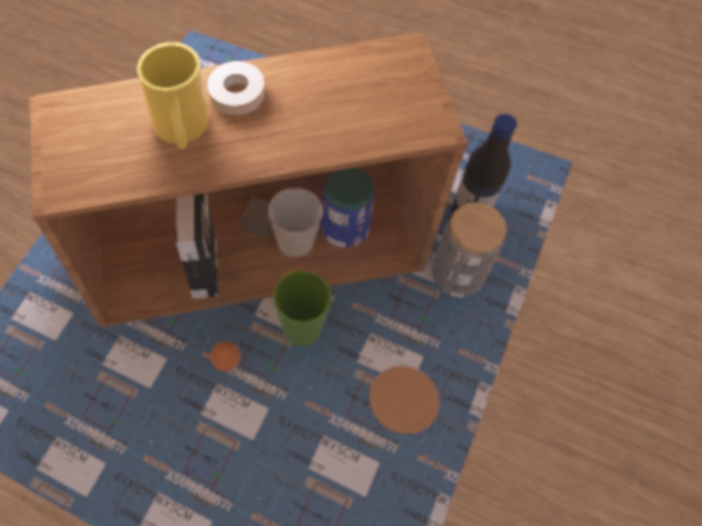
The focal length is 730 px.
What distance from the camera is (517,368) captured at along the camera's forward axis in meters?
2.101

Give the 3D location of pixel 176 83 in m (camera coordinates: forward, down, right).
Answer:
(0.838, -0.212, -0.205)

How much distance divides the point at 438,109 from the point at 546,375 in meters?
1.376

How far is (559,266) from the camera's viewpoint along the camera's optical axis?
2.256 m

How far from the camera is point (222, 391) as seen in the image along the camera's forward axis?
1.043 meters

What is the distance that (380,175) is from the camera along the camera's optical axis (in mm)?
1209

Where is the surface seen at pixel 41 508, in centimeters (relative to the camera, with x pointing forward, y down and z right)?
(182.9, 63.4, -79.5)

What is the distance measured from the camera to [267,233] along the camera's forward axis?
3.734ft

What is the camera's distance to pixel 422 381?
3.506ft

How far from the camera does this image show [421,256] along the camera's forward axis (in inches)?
43.72

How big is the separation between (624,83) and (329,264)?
1844mm

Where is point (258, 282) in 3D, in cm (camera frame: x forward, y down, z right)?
(111.2, 3.0, -14.2)

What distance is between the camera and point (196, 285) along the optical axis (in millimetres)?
1055

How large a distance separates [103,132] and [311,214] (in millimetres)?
371

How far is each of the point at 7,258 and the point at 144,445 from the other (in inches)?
55.13

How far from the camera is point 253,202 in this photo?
3.697 feet

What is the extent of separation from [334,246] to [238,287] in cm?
16.4

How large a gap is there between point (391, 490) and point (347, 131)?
48.0cm
